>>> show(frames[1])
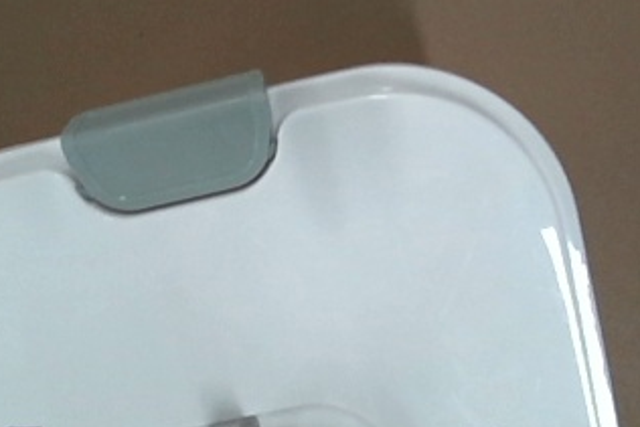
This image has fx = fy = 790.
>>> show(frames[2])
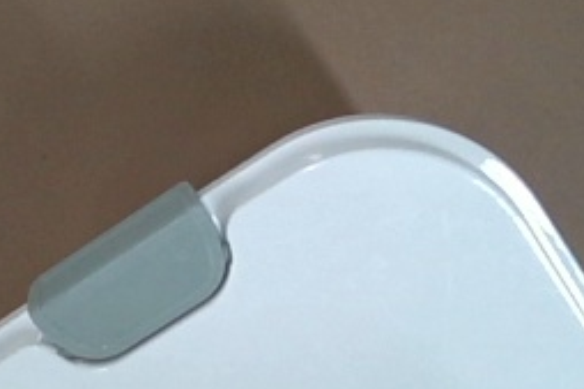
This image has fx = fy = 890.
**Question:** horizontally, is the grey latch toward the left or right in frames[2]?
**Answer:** left

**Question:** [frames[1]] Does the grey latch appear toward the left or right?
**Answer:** left

